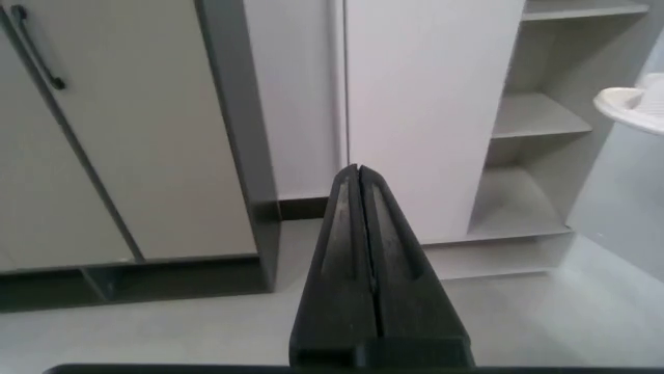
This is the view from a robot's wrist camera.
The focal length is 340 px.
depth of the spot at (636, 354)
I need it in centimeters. Approximately 64.1 centimeters.
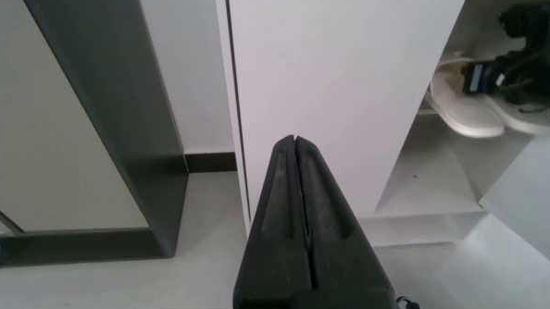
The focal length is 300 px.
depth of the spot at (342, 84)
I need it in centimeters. Approximately 36.5 centimeters.
